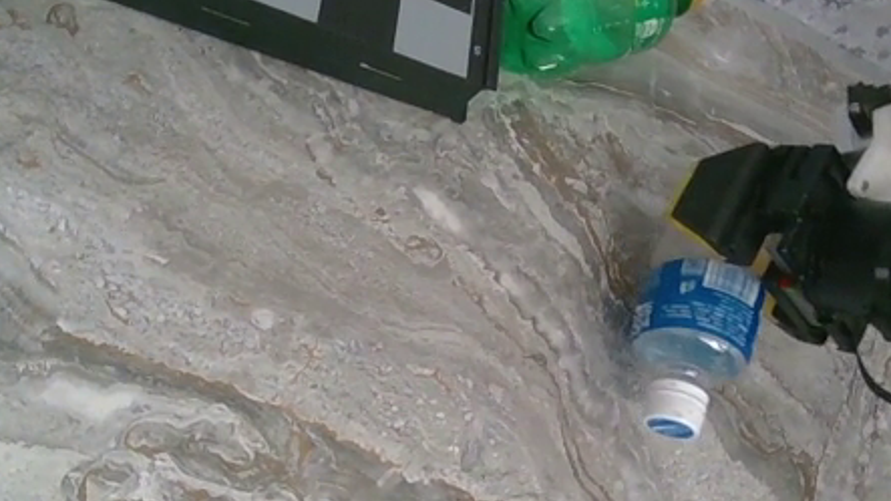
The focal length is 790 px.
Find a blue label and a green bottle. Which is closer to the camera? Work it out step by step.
Blue label: at (710, 298), depth ≈ 40.0 cm
Green bottle: at (608, 9), depth ≈ 45.5 cm
Compare the depths: 40.0 < 45.5
Closer: blue label
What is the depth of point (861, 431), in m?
0.543
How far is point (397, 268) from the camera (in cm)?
41.1
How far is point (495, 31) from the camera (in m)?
0.429
